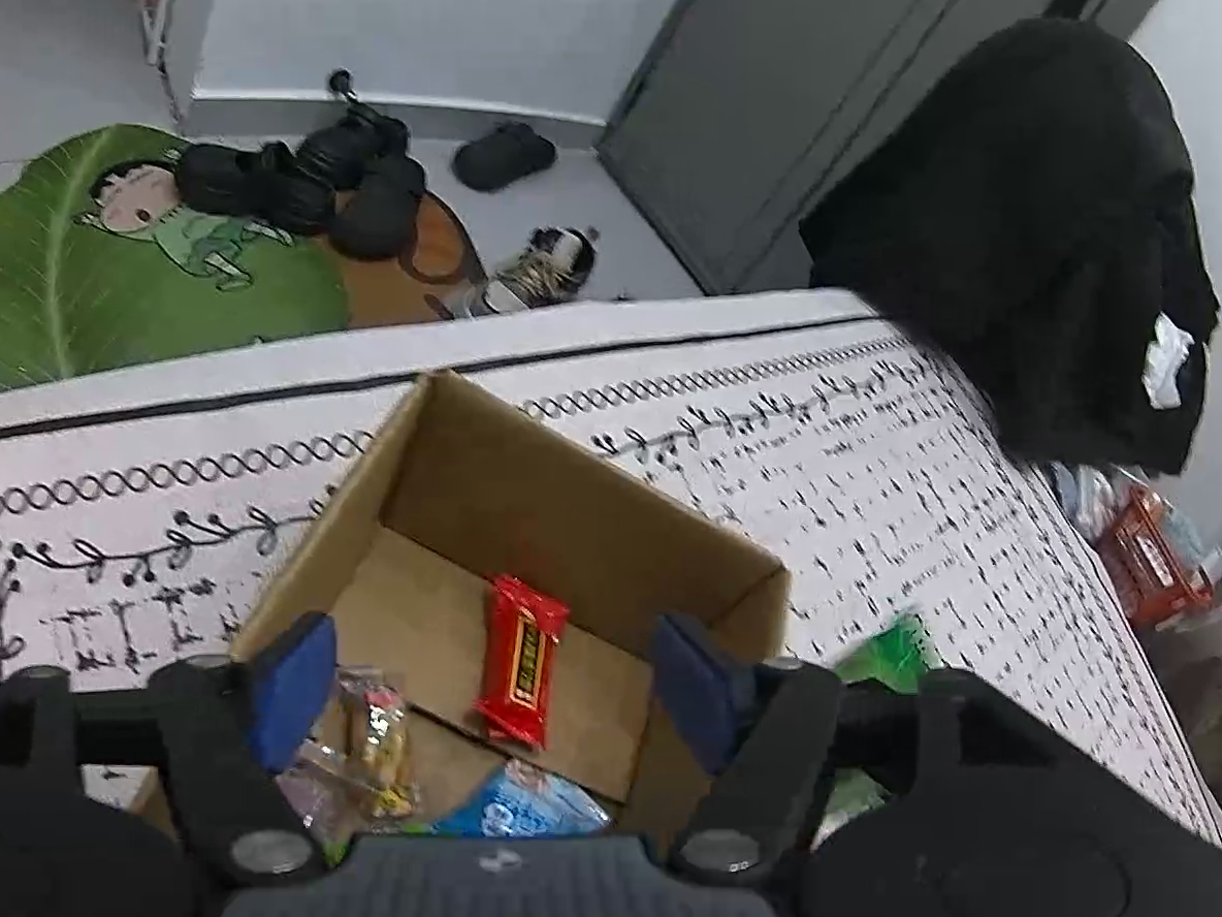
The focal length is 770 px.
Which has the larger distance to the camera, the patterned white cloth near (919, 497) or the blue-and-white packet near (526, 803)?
patterned white cloth
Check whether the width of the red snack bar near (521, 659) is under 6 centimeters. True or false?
true
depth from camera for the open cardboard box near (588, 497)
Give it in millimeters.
276
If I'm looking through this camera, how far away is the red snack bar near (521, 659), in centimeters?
29.2
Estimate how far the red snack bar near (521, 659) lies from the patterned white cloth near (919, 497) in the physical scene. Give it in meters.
0.349
